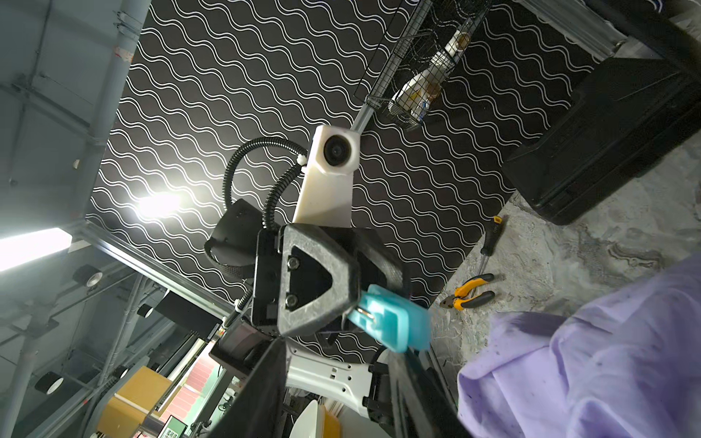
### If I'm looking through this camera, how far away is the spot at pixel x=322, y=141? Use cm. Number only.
17.4

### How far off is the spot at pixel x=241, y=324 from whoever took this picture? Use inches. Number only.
13.3

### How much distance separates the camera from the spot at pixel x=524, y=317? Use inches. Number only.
11.3

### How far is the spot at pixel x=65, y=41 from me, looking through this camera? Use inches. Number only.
73.8

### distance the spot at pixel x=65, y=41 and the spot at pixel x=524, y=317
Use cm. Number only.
312.5

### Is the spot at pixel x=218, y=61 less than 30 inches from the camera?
yes

